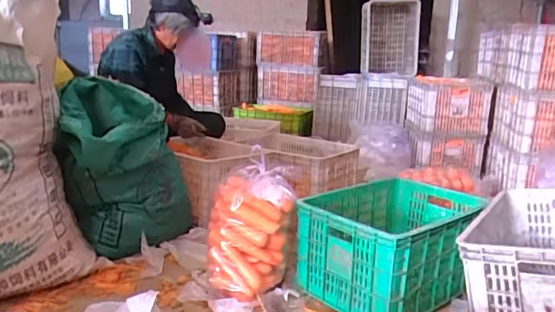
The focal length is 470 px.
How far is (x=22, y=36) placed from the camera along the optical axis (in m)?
1.243

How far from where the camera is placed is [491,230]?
1383mm

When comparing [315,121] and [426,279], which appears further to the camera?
[315,121]

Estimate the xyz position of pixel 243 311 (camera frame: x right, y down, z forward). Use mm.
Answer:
(-87, 394, 1179)

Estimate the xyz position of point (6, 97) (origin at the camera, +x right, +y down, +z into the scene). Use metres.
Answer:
(-0.694, -0.150, 1.191)

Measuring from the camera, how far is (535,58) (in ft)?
6.028

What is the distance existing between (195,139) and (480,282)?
1.388 m

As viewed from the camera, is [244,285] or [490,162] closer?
[244,285]

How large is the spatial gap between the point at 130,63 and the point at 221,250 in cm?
116.6

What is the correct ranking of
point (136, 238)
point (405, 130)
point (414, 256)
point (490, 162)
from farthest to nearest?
point (405, 130) → point (490, 162) → point (136, 238) → point (414, 256)

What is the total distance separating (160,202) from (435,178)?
1016mm

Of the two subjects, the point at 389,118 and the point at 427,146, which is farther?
the point at 389,118

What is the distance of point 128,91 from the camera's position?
157.0cm

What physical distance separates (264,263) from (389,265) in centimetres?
33.7

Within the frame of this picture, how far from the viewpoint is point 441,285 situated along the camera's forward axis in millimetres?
1229

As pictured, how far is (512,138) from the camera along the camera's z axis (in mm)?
2025

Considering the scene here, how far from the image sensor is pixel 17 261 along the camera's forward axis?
3.925ft

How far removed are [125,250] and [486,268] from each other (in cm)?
102.5

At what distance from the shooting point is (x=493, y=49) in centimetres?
237.6

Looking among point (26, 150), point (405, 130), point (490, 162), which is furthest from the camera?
point (405, 130)

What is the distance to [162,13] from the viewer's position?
2.124 metres

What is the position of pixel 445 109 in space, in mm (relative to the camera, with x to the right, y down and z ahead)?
(837, -234, 2320)

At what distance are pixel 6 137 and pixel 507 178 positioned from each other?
193.0 cm
